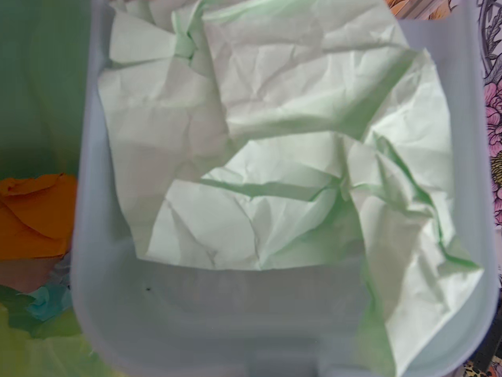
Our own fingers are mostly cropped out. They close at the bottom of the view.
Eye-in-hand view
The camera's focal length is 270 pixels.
Checking alignment with the orange scrap at pixel column 17, row 217: does the arm go left or right? Tell me briefly. Answer: Left, I think.
What planar nudge makes the fingers point straight at the large crumpled pale green paper at pixel column 285, row 147? Tell me briefly. Answer: Shift 0.0 inches to the right and 2.7 inches up.
Teleop check — nudging the hand 20 inches forward, would it still be short of the orange scrap at pixel column 17, row 217? Answer: No
